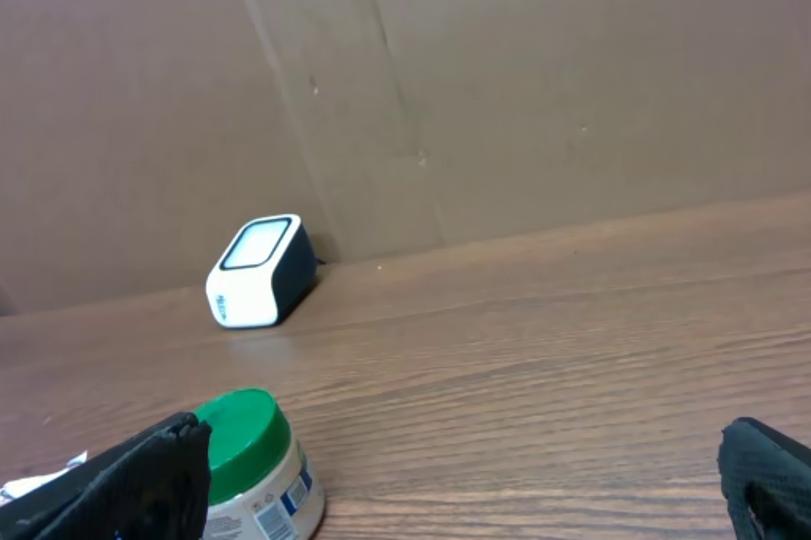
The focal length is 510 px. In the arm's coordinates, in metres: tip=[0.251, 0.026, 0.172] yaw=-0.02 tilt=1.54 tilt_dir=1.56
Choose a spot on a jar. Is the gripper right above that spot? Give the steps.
Jar: at (266, 495)
Going straight down, the gripper lands: below the picture
Offset right in the picture ≈ -0.149 m
Offset up in the picture ≈ 0.119 m
Picture right, in the arm's axes = (cos(yaw), sin(yaw)) = (cos(-0.02), sin(-0.02)) = (1.000, -0.020)
Picture up, in the arm's axes = (-sin(yaw), cos(yaw)) = (0.020, 1.000)
Move = offset right × picture right + offset up × picture up = -0.149 × (1.000, -0.020) + 0.119 × (0.020, 1.000) = (-0.147, 0.122) m
Goal = tip + move = (0.251, 0.026) + (-0.147, 0.122) = (0.104, 0.148) m
Length of the move = √((-0.147)² + 0.122²) = 0.191 m
Lined up (within 0.02 m)? 0.191 ≥ 0.02, so no
